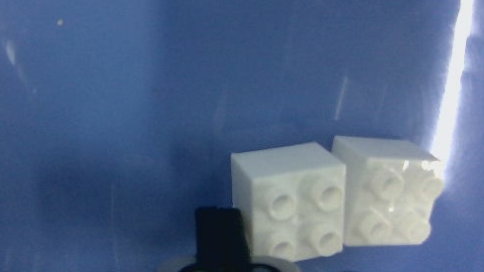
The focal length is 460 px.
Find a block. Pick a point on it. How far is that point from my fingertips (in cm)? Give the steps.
Where the fingertips would meet: at (216, 237), depth ≈ 16.0 cm
Block: at (288, 189), depth ≈ 14.5 cm
Forward = object depth - fingertip depth = 14.5 - 16.0 = -1.5 cm
Right of the fingertips ≈ 2.1 cm
Down from the fingertips ≈ -2.1 cm
Straight-line distance = √(forward² + right² + down²) = √((-1.5)² + 2.1² + (-2.1)²) = 3.3 cm
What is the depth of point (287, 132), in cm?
16.3
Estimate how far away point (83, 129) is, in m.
0.145
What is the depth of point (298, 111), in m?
0.162
